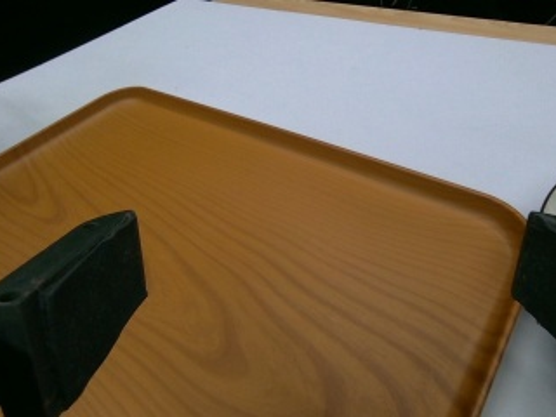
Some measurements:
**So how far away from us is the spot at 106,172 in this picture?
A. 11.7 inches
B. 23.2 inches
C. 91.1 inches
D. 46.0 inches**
A

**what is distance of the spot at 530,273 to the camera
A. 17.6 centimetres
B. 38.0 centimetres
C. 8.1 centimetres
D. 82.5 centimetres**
C

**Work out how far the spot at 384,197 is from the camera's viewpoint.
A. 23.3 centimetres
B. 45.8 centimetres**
A

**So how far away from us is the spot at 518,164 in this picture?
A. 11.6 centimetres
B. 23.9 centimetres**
B

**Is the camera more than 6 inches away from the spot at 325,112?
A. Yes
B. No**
A

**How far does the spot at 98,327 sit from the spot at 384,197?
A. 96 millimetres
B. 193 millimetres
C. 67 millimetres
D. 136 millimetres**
B

